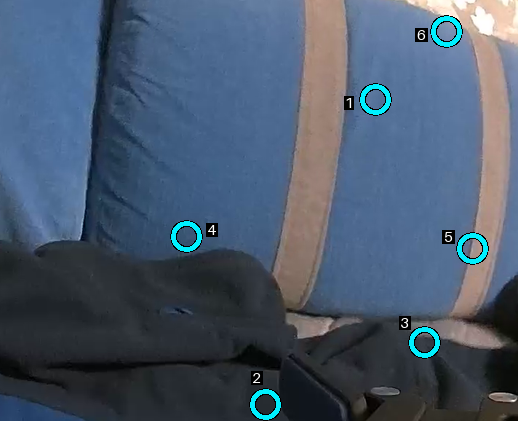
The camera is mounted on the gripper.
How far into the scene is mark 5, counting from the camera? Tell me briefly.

It's 517 millimetres away.

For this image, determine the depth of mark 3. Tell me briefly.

Mark 3 sits about 424 millimetres away.

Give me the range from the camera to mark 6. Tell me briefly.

Depth: 515 millimetres.

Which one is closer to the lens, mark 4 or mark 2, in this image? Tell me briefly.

Mark 2 is in front.

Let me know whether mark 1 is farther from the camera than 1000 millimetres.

no

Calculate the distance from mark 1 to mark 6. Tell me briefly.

Approximately 139 millimetres.

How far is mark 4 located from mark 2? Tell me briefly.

151 millimetres

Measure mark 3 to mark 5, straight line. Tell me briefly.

The distance is about 141 millimetres.

